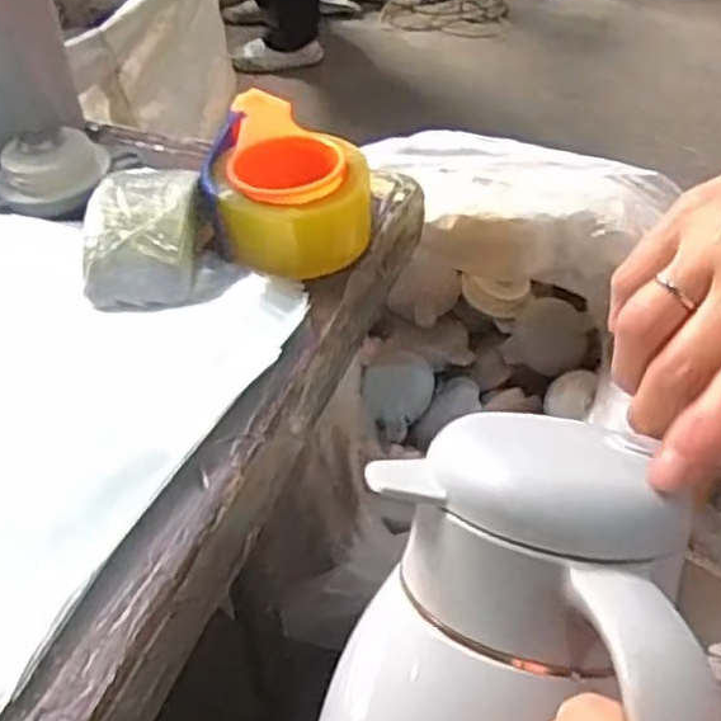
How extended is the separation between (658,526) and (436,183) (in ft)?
1.94

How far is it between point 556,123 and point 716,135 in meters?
0.40

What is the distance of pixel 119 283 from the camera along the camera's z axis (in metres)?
0.54

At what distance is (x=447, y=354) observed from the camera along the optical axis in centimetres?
92.4

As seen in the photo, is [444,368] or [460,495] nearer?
[460,495]

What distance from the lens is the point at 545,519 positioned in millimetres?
248

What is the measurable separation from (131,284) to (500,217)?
0.36 m

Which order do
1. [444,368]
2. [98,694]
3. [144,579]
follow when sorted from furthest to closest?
1. [444,368]
2. [144,579]
3. [98,694]

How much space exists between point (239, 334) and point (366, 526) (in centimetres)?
25.9

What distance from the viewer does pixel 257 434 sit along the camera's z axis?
1.551 feet

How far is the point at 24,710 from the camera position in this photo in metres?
0.36

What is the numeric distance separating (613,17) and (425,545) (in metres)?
2.77

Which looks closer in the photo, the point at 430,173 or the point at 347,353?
the point at 347,353

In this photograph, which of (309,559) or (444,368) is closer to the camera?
(309,559)

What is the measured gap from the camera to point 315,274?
22.56 inches

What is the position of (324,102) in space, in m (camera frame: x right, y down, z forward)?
(-0.109, -0.782, 2.572)

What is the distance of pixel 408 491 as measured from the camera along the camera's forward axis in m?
0.27

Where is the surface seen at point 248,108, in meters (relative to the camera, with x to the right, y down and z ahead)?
(-0.083, -0.186, 0.630)

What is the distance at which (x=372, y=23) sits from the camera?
2768 mm

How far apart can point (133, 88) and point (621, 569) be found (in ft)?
2.67

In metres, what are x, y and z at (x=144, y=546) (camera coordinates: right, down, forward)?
(-0.107, 0.092, 0.423)

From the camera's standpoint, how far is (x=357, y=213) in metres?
0.57

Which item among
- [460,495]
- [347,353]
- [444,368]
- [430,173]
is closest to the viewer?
[460,495]
